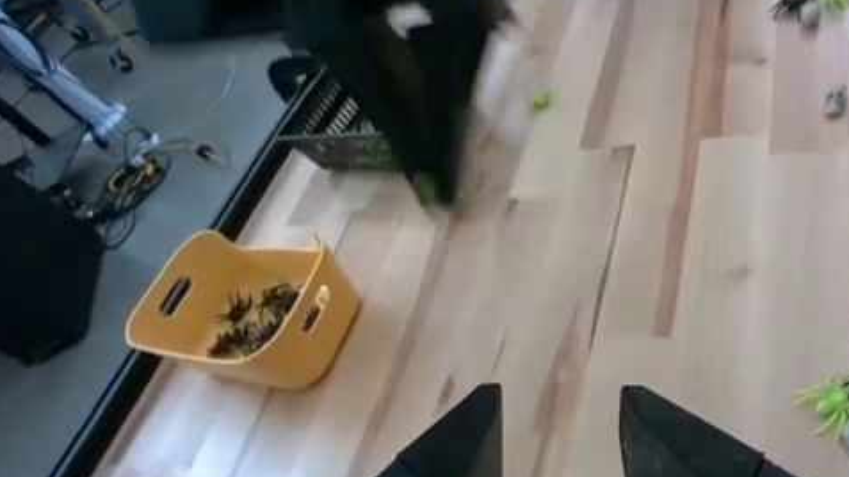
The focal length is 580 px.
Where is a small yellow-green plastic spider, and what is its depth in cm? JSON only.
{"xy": [835, 404], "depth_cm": 26.1}
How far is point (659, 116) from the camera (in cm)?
41.2
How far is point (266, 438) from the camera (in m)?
0.380
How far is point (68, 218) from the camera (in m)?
2.331
